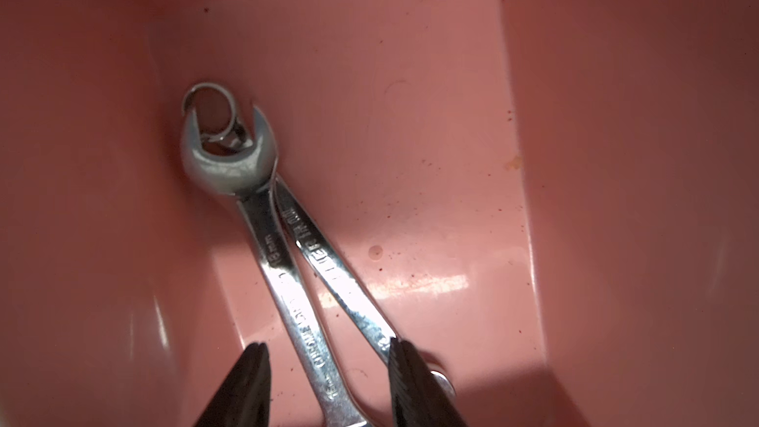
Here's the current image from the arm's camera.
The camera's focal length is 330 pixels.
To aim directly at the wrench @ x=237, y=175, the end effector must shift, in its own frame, up.
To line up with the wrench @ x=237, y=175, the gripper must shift left.
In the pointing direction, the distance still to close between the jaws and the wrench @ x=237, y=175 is 0.048 meters.
